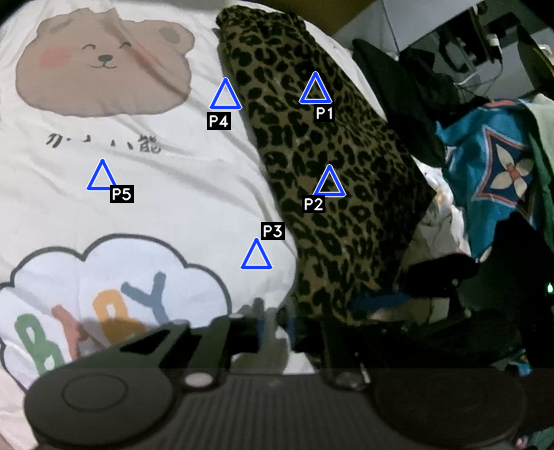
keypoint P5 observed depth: 156 mm
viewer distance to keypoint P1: 288 mm
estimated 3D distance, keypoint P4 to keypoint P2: 144 mm
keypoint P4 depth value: 234 mm
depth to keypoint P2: 269 mm
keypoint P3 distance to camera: 207 mm
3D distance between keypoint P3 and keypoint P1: 230 mm
